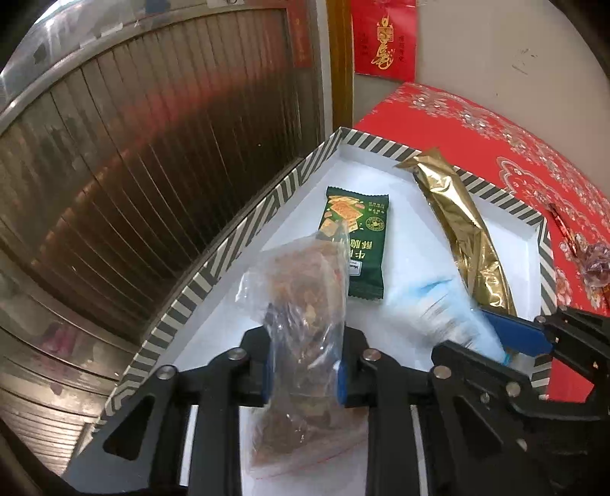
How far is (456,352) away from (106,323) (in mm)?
430

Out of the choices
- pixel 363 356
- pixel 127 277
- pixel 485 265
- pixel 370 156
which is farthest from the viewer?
pixel 127 277

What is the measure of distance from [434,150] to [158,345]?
23.8cm

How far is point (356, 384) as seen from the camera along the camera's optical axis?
6.8 cm

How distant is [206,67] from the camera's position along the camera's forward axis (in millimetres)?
249

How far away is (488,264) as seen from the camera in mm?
111

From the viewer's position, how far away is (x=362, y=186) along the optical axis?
0.200 m

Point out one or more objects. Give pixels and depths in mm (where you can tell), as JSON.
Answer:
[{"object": "green cracker packet", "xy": [355, 244], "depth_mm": 154}, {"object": "red paper hanging", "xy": [385, 38]}, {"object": "small wrapped candy", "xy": [595, 263]}, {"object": "long gold packet", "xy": [465, 237], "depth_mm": 126}, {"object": "red floral cloth", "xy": [496, 145]}, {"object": "ribbed metal shutter", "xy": [153, 153], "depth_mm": 256}]

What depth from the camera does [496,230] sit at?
0.163 metres

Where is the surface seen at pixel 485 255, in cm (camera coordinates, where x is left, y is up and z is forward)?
(-11.4, -0.2, 11.3)

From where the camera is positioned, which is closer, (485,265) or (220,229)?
(485,265)

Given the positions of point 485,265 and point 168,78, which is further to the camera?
point 168,78

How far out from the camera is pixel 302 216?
0.184m

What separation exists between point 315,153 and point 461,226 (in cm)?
12.5

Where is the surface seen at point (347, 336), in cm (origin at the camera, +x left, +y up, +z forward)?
(-1.8, -3.4, 8.8)

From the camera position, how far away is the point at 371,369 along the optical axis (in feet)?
0.230

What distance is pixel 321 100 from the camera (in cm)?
54.1

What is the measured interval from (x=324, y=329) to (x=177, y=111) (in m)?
0.341
